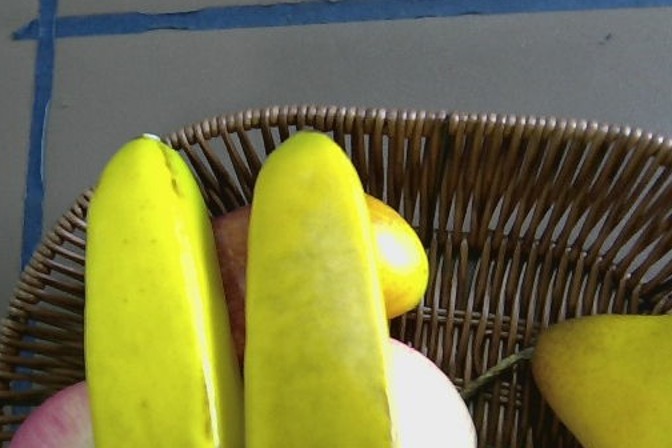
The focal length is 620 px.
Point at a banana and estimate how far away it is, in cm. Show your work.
Location: (163, 379)
Edge pixels: (90, 395), (240, 381)
Span in pixels = √((240 − 90)² + (395 − 381)²) = 151 px
Actual span ≈ 4.0 cm
Distance = focal length × actual span / span in pixels = 620 × 4.0 / 151 = 16.4 cm
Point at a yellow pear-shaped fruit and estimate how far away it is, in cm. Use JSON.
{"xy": [626, 379], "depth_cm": 18.5}
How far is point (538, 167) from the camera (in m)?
0.213
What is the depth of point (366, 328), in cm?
15.1
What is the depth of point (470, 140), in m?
0.209
